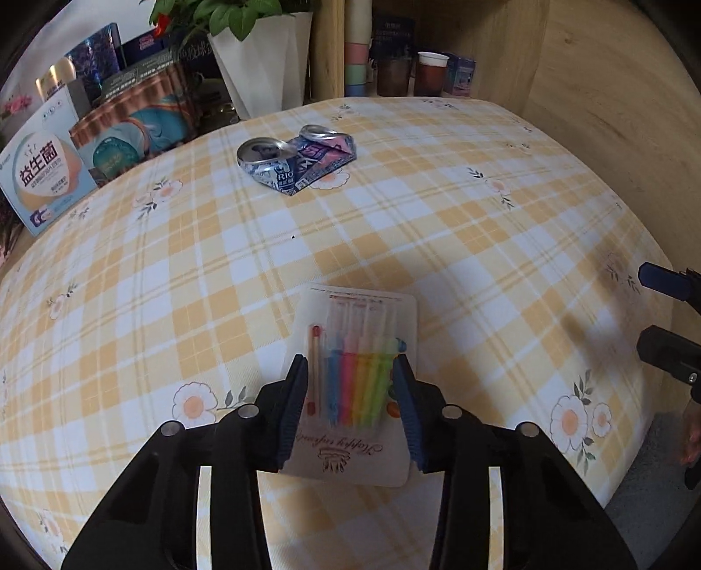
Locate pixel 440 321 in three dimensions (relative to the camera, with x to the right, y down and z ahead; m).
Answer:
(0.054, 0.018, 0.154)

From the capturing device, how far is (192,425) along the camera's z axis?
0.382 ft

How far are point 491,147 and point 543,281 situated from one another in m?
0.229

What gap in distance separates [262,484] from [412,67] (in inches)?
26.23

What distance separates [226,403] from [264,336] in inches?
1.75

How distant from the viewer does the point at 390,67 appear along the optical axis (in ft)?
1.301

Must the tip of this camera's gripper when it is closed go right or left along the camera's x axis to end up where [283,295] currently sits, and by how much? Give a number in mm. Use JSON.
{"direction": "left", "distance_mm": 40}

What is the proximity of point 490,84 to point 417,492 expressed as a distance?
768mm

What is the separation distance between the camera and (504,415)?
0.400ft

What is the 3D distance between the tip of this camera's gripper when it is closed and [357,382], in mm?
13

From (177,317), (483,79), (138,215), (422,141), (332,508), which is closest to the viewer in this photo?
(332,508)

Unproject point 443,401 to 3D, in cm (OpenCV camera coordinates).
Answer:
(3.4, 3.9, 8.6)

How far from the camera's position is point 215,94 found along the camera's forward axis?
1.427 ft

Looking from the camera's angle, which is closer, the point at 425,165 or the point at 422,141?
the point at 425,165

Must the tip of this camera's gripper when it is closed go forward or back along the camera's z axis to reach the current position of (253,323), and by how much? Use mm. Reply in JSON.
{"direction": "forward", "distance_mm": 21}

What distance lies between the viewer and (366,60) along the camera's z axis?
0.347m

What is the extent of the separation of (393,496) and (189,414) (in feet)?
0.380

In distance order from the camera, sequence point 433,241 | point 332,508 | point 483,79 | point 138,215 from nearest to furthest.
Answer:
point 332,508 → point 433,241 → point 138,215 → point 483,79

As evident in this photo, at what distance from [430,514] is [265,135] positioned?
0.389 meters

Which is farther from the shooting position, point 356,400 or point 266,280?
point 266,280

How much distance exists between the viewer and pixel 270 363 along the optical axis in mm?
138

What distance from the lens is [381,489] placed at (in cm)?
10.4

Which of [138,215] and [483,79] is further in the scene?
[483,79]

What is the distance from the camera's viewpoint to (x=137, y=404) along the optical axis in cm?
11.8

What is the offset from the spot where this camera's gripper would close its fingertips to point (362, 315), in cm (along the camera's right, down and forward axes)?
(0.8, -2.1, 2.4)

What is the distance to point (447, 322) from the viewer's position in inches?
6.05

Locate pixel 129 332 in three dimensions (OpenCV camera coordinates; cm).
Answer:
(-15.6, 2.9, 14.3)
